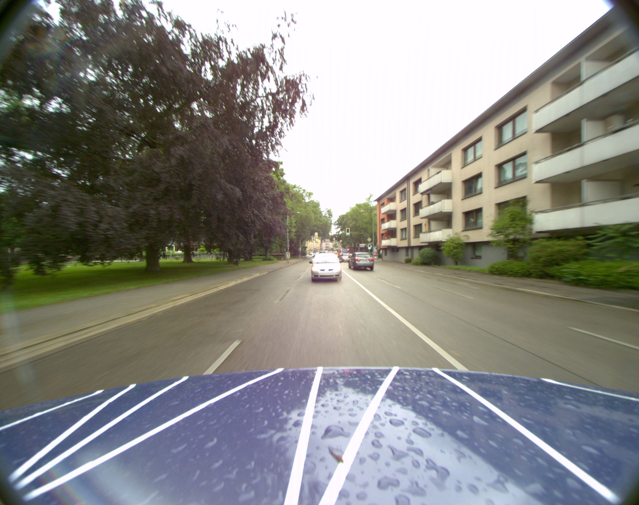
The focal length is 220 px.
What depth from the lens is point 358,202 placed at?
195 ft

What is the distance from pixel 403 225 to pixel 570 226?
21766 millimetres

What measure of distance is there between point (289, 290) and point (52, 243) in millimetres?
9741

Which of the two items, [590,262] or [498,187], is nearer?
[590,262]

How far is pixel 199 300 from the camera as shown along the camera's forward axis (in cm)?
860

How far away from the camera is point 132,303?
7269 millimetres

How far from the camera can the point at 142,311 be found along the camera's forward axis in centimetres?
644

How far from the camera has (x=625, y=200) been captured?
1016 centimetres

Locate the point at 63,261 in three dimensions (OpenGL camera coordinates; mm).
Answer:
(-10989, -259, -9600)

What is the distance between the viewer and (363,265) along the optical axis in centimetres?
1826

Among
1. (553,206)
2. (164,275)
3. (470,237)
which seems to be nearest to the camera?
(553,206)

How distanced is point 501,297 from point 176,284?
1430 centimetres

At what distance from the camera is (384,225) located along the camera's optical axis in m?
37.4

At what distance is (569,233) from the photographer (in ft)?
38.0

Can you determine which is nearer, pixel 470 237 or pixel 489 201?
pixel 489 201

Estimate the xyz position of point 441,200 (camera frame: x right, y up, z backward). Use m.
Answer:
(12.37, 5.63, -23.05)

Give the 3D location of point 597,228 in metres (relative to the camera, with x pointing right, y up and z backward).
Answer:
(12.17, 1.14, -9.87)

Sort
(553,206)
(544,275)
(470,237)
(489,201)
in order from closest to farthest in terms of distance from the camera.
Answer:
(544,275) < (553,206) < (489,201) < (470,237)

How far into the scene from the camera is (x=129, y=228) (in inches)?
388

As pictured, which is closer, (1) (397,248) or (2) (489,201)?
(2) (489,201)

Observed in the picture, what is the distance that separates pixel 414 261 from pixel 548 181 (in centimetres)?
1550

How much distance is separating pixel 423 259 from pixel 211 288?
69.1 ft

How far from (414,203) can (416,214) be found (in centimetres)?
135
